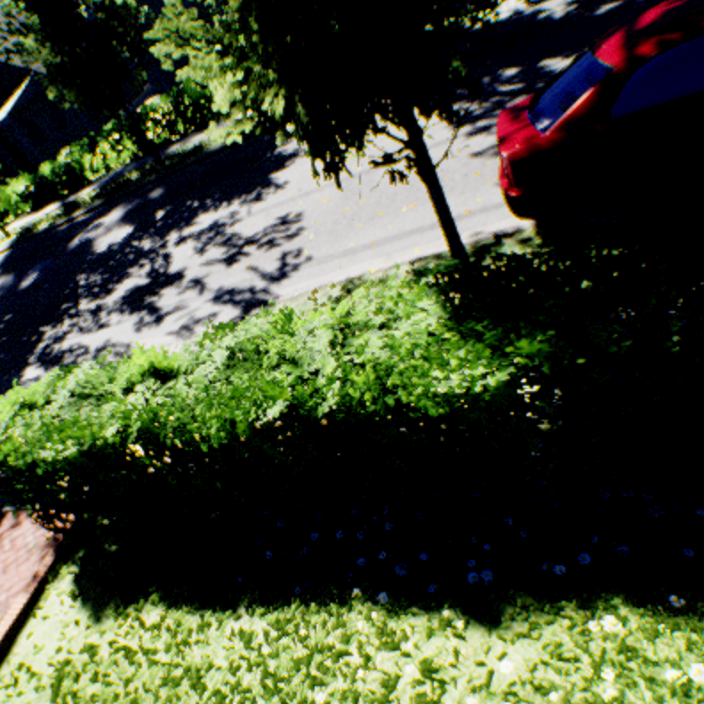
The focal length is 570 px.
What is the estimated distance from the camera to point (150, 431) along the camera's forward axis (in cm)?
496

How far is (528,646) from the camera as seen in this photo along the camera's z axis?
382 centimetres

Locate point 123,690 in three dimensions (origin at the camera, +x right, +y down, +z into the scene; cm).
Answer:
(-200, 295, 454)

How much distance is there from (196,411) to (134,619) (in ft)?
7.38

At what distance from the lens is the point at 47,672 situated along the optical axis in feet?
16.7

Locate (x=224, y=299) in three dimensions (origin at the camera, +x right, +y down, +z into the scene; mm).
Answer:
(-2263, -903, 9715)

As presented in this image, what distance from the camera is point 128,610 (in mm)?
5313

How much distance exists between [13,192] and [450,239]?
2318cm

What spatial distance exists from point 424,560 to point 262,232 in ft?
26.4

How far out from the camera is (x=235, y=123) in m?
5.31

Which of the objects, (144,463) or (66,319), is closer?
(144,463)

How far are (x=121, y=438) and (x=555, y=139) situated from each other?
5.41 m

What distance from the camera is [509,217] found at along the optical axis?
26.5 ft

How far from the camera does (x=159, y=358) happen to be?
527 centimetres

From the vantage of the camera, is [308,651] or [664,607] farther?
[308,651]

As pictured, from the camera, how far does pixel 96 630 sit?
5256mm

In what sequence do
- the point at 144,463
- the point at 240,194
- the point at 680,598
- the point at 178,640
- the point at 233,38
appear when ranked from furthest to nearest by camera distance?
the point at 240,194 > the point at 144,463 > the point at 178,640 > the point at 233,38 > the point at 680,598

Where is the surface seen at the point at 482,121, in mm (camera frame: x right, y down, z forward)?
(2148, -3968, 10605)

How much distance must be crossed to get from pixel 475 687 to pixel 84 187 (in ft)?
76.2

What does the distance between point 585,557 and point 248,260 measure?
792 centimetres

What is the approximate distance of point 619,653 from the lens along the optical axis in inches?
143

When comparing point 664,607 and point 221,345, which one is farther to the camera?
point 221,345

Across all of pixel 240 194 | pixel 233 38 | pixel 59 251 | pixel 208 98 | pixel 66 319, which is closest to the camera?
pixel 233 38
